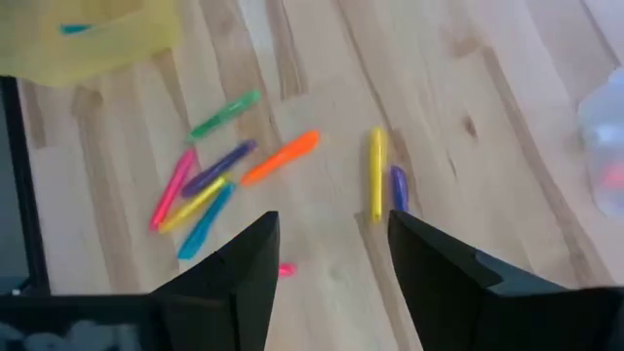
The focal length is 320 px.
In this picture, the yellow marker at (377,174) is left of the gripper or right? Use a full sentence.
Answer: To reach the yellow marker at (377,174), the hand has to go right.
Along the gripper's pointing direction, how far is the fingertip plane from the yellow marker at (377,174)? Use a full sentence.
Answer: In the gripper's forward direction, the gap from the tips to the yellow marker at (377,174) measures 178 mm.
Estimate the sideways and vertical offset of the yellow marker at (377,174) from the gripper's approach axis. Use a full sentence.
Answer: The sideways and vertical offset from the gripper's axis to the yellow marker at (377,174) is 51 mm to the right and 47 mm down.
